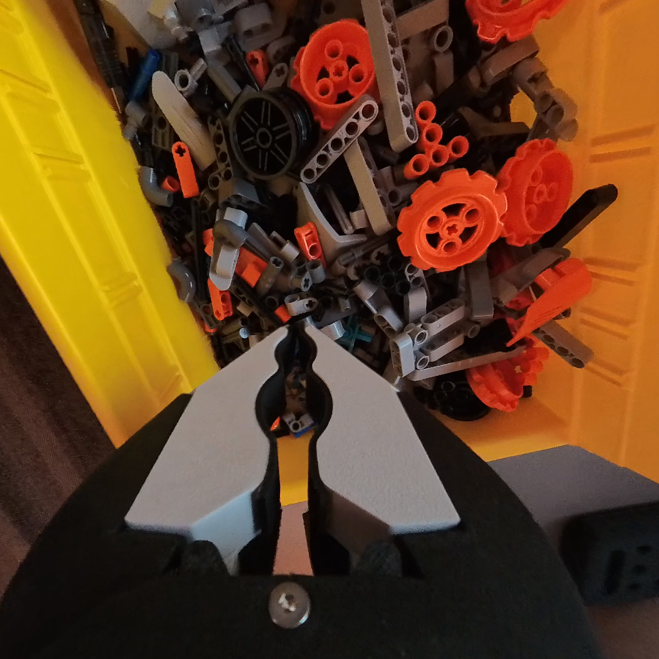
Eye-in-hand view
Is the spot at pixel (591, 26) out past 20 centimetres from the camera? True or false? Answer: False.
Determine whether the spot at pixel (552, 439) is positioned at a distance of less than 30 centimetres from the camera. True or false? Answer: True.
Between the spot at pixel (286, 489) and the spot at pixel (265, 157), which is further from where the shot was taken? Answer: The spot at pixel (286, 489).
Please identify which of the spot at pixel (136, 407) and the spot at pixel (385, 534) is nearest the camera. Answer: The spot at pixel (385, 534).
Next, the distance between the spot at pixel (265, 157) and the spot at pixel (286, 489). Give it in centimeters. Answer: 17.3 centimetres.
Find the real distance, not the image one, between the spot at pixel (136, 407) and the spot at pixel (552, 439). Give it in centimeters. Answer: 21.5 centimetres.
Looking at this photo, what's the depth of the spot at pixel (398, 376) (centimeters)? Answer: 17.5 centimetres.
